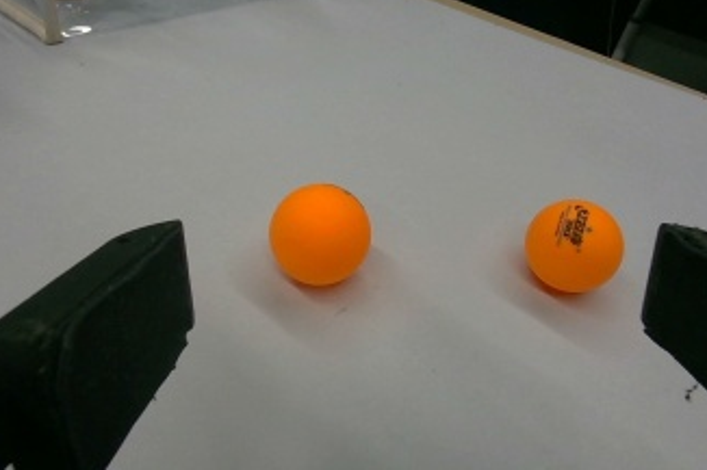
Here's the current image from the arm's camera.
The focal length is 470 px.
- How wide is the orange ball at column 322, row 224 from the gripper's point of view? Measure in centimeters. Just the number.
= 3.8
